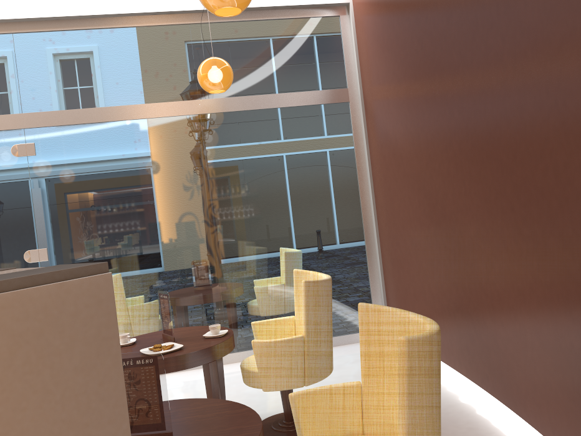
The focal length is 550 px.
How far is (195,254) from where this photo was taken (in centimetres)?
549

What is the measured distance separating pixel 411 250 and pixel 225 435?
3.15 metres

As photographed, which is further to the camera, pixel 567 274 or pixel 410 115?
pixel 410 115

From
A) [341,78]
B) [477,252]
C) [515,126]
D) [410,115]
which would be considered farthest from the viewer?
[341,78]

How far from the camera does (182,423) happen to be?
2191 millimetres

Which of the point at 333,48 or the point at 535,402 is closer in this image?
the point at 535,402

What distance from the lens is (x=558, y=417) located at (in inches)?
109

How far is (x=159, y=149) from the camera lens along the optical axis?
214 inches

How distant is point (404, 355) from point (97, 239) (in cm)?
421

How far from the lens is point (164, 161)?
17.8 feet

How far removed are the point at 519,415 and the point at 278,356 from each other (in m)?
1.47

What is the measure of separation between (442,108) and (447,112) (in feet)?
0.30

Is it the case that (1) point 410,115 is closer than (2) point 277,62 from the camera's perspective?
Yes

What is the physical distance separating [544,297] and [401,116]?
2344 mm

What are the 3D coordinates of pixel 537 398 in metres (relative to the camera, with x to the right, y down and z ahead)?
(1.34, 0.98, 2.97)

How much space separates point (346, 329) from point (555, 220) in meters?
3.46

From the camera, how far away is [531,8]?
252 centimetres

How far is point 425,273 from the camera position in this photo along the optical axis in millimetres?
4588

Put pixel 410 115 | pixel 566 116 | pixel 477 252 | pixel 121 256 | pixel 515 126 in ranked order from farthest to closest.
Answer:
pixel 121 256, pixel 410 115, pixel 477 252, pixel 515 126, pixel 566 116

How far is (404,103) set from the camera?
4.61 meters

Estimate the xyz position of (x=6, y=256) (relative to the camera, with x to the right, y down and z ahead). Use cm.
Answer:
(-265, 35, 521)

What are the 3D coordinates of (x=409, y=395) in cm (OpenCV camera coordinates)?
(39, 57, 178)

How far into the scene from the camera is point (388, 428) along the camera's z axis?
7.70 ft
